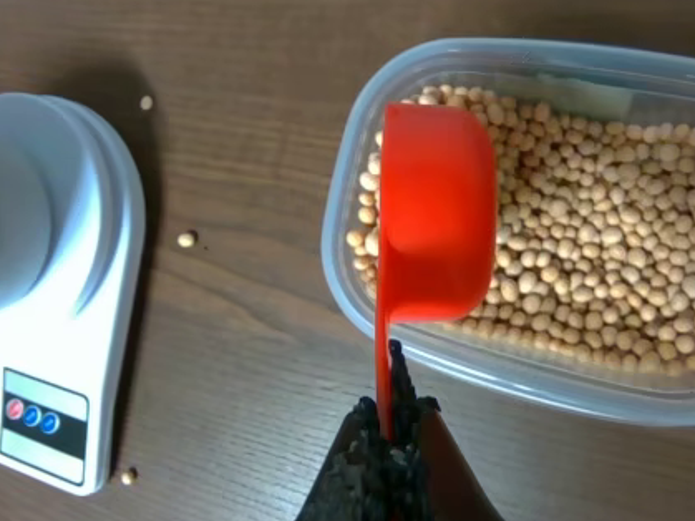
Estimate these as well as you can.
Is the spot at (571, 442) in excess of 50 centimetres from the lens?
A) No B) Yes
A)
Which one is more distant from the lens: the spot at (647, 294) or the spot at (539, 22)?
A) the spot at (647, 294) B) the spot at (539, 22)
B)
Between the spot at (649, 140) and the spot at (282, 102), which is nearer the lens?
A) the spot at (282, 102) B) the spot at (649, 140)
B)
